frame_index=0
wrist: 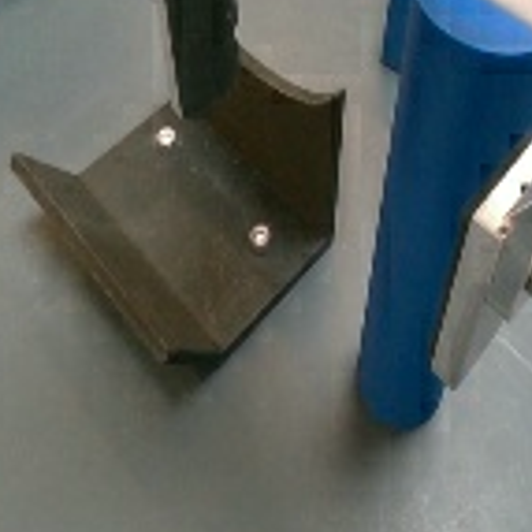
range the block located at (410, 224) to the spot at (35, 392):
7.1 inches
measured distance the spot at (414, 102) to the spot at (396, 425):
4.9 inches
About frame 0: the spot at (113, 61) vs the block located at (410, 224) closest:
the block located at (410, 224)
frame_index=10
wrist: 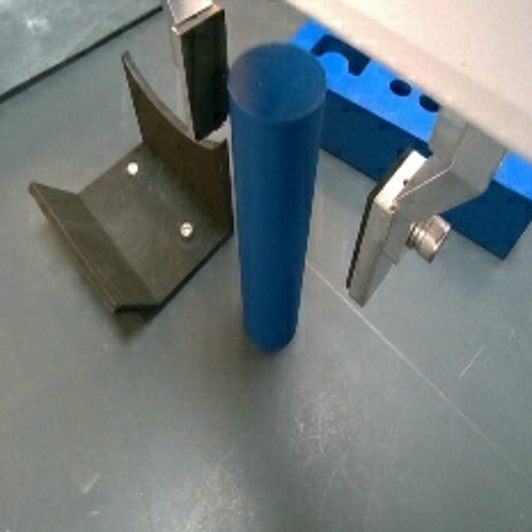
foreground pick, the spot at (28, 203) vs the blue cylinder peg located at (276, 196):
the blue cylinder peg located at (276, 196)
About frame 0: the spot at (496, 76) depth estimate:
5.9 inches
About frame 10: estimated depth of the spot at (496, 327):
10.4 inches
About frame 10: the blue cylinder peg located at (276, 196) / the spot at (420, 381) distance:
6.2 inches
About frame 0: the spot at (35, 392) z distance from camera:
10.5 inches
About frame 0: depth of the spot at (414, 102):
6.6 inches
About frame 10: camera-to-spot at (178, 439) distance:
8.9 inches
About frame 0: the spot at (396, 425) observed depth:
9.9 inches
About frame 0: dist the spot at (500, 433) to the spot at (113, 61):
11.0 inches
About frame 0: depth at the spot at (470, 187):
6.7 inches
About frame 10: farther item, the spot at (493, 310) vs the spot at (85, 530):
the spot at (493, 310)
